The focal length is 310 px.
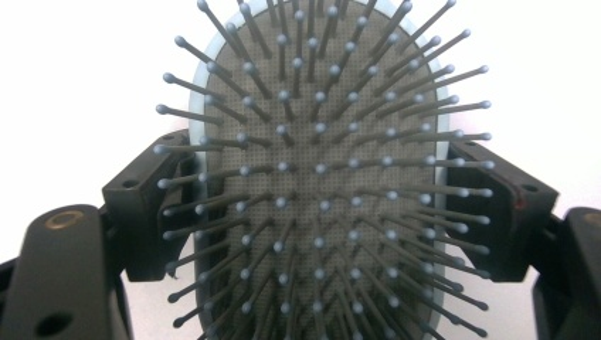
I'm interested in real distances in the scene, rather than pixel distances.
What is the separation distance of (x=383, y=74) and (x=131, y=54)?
12.2 cm

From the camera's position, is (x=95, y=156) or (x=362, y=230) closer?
(x=362, y=230)

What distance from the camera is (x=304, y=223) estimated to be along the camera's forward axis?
0.093m

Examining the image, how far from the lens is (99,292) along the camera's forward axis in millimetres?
51

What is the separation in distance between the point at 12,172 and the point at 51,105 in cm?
4.0

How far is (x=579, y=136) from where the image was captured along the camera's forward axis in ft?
0.516

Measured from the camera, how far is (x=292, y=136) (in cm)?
9.2

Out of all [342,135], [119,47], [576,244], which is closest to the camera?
[576,244]

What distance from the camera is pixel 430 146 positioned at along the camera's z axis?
0.320 ft

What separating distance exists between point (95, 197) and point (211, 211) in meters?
0.096

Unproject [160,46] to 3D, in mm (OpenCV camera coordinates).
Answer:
(-66, -59, 145)

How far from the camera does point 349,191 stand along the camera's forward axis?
0.093 m

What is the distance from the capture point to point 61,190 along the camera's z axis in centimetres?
15.3

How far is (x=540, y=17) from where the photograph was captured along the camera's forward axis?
0.157 m

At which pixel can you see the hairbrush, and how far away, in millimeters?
(319, 184), 93 millimeters

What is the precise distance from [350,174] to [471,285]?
12.1cm

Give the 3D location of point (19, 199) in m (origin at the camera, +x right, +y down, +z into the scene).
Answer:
(-0.143, 0.015, 0.155)

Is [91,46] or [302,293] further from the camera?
[91,46]
